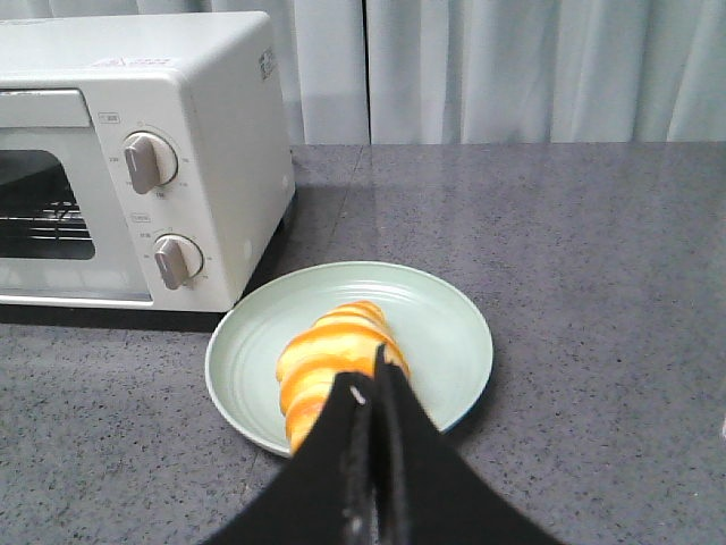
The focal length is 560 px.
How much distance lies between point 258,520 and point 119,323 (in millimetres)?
437

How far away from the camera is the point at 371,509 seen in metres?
0.102

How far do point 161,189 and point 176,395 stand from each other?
0.142 meters

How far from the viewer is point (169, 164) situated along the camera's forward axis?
13.91 inches

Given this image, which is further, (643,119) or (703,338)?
(643,119)

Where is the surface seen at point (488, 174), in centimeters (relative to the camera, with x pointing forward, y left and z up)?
(65.8, -15.2, 10.0)

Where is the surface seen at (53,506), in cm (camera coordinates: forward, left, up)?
(32.2, 17.5, -14.1)

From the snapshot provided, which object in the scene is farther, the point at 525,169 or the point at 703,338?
the point at 525,169

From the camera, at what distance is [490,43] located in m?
0.665

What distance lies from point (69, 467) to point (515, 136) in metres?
0.612

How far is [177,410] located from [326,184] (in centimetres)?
34.9

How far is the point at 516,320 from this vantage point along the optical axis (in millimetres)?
435

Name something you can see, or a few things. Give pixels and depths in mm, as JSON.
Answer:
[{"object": "bread", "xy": [330, 346], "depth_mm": 330}, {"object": "plate", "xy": [454, 324], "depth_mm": 416}]

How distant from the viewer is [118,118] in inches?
13.43

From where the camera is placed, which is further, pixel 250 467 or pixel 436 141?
pixel 436 141

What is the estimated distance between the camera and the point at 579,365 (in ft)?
1.289

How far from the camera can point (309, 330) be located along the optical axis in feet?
1.141

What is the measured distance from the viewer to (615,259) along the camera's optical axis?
1.635ft
